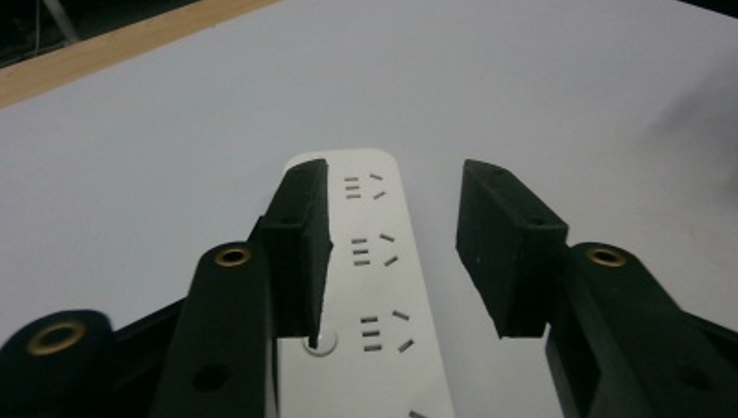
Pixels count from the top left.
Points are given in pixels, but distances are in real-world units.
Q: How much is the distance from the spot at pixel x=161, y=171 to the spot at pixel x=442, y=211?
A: About 19.3 cm apart.
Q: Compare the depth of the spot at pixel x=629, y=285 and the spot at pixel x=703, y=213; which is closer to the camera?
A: the spot at pixel x=629, y=285
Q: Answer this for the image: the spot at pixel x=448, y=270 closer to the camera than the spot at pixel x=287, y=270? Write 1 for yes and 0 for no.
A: 0
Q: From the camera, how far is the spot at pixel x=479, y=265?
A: 9.7 cm or so.
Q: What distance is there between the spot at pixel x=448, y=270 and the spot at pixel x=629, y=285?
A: roughly 16.4 cm
